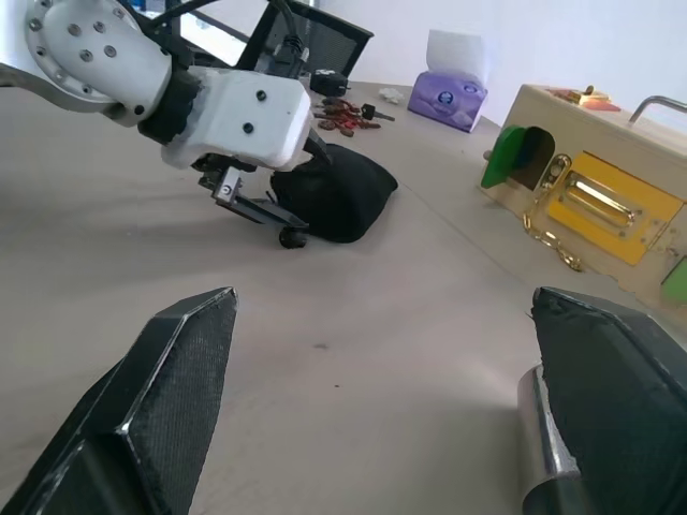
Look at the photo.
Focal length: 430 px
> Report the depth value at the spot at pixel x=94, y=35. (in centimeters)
Roughly 21.9 cm.
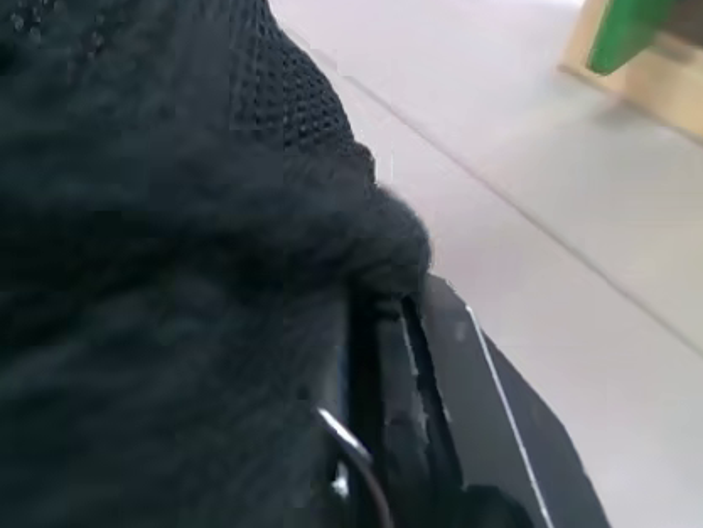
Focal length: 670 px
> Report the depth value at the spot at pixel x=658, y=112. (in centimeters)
Roughly 27.3 cm.
